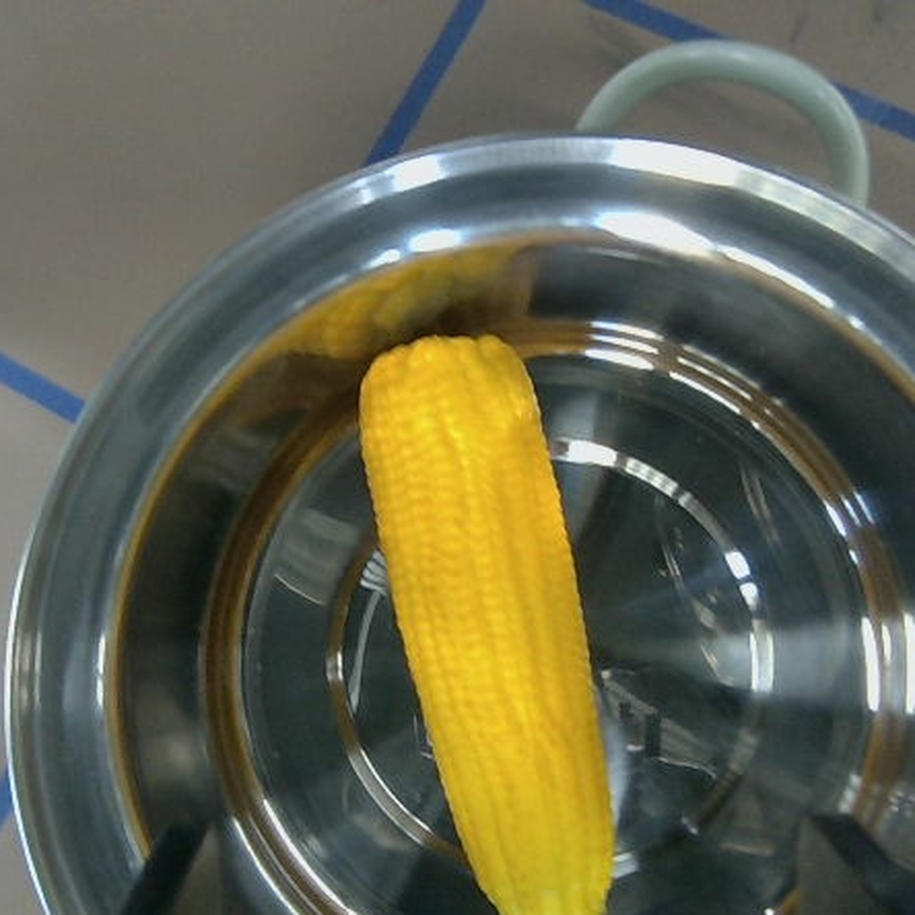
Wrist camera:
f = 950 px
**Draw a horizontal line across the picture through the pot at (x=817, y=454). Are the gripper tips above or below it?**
below

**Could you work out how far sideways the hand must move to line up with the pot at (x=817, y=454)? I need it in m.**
0.091 metres to the right

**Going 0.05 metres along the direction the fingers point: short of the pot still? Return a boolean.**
true

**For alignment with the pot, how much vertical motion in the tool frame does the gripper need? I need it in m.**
0.059 metres up

